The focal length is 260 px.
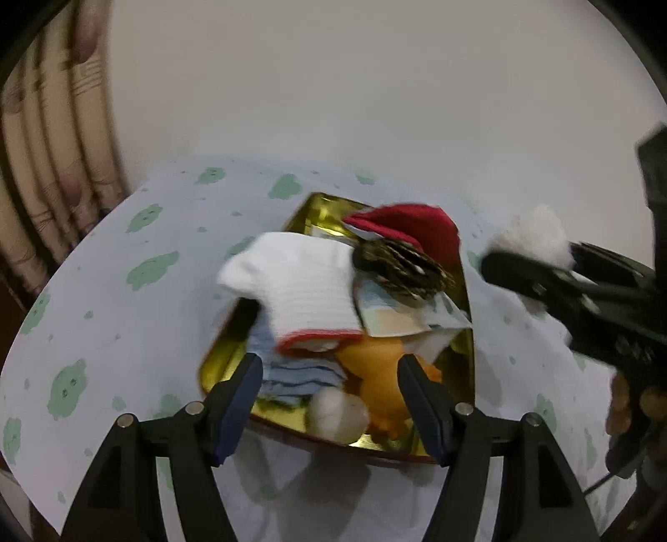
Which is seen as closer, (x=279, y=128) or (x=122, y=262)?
(x=122, y=262)

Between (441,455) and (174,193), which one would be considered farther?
(174,193)

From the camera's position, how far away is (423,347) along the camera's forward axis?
17.4cm

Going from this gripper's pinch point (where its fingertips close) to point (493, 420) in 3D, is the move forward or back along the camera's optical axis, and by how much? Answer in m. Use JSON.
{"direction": "back", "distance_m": 0.066}

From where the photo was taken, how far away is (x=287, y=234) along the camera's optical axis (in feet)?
0.584

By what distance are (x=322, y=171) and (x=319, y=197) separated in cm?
16.5

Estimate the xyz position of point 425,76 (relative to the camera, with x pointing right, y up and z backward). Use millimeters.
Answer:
(149, 324, -274)

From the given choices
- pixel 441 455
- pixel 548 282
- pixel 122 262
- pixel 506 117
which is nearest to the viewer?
pixel 441 455

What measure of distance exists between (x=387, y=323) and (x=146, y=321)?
0.201 m

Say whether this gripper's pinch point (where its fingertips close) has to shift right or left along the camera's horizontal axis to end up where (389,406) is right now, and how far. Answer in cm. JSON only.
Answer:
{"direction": "right", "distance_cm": 3.8}

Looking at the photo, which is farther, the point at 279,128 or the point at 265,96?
the point at 279,128

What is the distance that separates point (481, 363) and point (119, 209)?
51.2 centimetres

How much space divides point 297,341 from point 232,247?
17.4 centimetres

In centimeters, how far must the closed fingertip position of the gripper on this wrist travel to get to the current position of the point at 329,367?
4.4

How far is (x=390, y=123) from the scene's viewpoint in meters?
0.346

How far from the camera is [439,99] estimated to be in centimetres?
29.7

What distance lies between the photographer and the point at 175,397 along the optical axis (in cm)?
15.1

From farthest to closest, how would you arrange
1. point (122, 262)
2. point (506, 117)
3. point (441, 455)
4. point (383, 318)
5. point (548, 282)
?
point (506, 117), point (122, 262), point (383, 318), point (548, 282), point (441, 455)

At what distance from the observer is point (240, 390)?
3.31 inches

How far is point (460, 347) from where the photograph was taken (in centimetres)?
18.6

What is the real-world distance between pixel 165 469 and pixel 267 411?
8.9 centimetres

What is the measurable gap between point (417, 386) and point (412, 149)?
1.330 ft

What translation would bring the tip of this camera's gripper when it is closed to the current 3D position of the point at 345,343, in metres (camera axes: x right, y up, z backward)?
(0.011, -0.002, -0.034)

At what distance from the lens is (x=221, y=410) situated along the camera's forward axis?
0.071 meters

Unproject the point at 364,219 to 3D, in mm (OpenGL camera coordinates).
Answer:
(35, 66, -244)

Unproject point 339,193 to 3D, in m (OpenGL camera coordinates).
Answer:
(0.017, 0.141, -0.371)

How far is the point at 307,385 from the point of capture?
160mm
